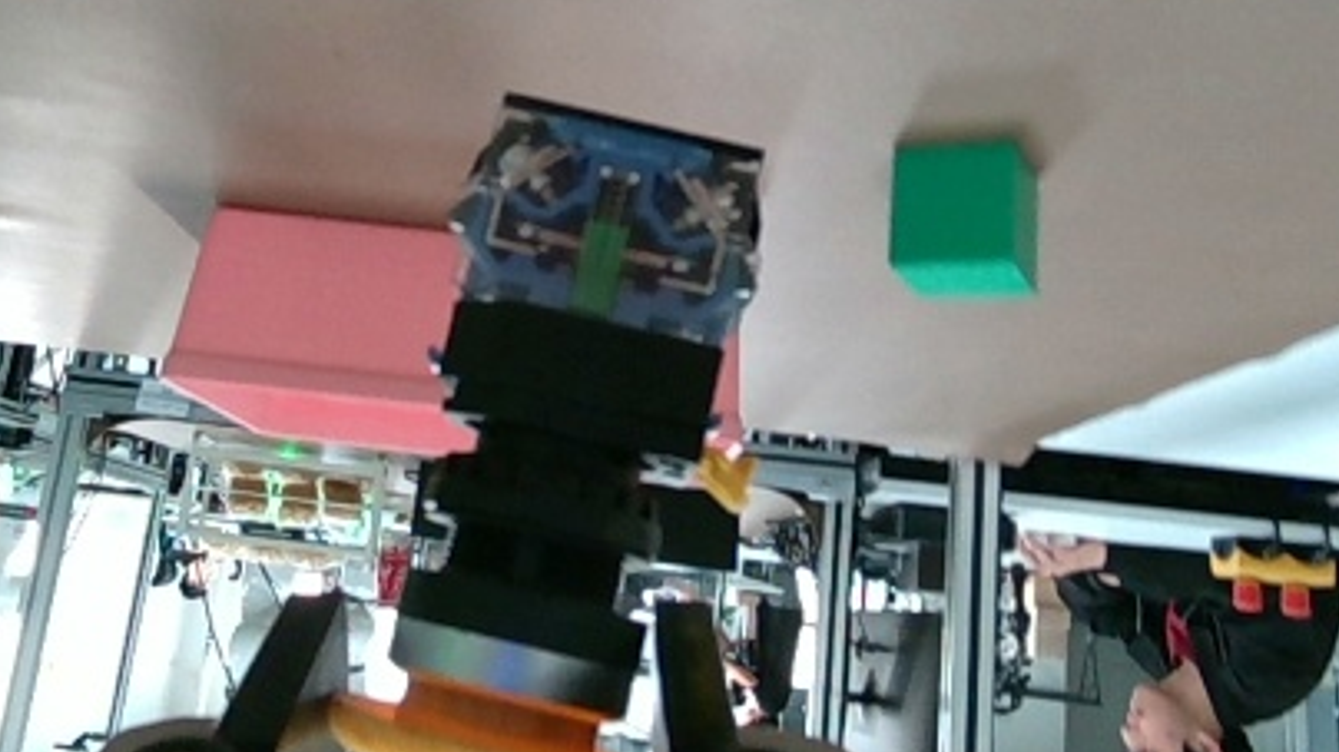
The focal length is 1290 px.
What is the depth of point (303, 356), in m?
0.70
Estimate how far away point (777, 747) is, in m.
0.12
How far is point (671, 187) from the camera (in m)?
0.15
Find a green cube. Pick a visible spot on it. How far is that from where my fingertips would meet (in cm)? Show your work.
Where the fingertips would meet: at (496, 715), depth ≈ 16.4 cm
Green cube: at (959, 197), depth ≈ 50.4 cm
Forward = object depth - fingertip depth = 50.4 - 16.4 = 34.0 cm
Right of the fingertips ≈ 16.0 cm
Down from the fingertips ≈ -7.5 cm
Straight-line distance = √(forward² + right² + down²) = √(34.0² + 16.0² + (-7.5)²) = 38.3 cm
